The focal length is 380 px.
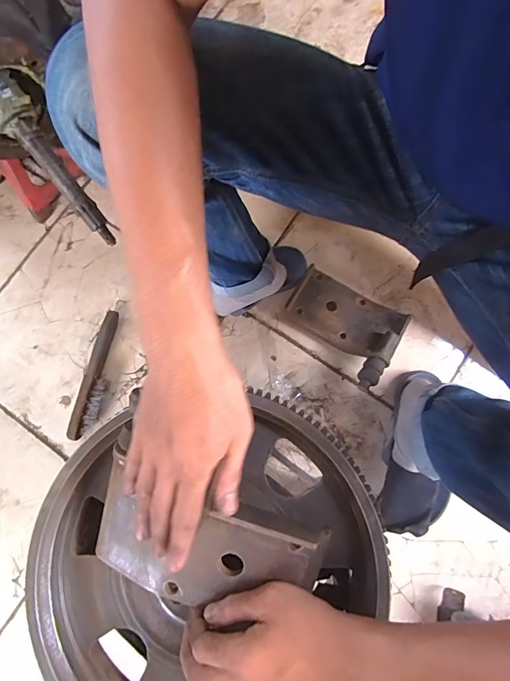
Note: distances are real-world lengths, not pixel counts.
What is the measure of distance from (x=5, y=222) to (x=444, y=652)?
94.1 cm

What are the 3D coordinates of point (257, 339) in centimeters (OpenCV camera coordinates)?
(0.6, -0.2, 71.1)

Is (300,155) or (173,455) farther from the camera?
(300,155)

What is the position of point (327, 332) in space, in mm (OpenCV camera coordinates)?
(130, -15, 680)

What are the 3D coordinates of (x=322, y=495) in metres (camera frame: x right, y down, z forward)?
(0.062, 0.143, 0.353)

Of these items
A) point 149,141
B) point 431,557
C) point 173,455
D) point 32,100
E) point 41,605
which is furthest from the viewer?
point 431,557

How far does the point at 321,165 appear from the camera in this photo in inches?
15.32

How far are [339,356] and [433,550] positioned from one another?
1.160 feet

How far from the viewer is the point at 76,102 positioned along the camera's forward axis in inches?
11.18

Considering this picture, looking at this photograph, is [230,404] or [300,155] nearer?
[230,404]

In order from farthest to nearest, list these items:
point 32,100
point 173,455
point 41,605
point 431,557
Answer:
point 431,557 > point 32,100 > point 41,605 > point 173,455

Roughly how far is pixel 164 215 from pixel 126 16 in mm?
112

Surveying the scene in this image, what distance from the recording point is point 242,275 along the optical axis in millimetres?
561

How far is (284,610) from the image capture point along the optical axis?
0.936ft

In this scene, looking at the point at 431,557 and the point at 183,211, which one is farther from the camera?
the point at 431,557

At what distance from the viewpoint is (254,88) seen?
0.32m

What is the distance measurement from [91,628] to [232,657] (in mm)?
154

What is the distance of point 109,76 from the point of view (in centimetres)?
23.4

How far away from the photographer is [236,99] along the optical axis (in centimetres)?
32.1

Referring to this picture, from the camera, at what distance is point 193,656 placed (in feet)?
0.99

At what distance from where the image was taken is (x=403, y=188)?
0.42 meters

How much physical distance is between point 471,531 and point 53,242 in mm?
927

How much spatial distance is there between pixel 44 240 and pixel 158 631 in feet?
2.36
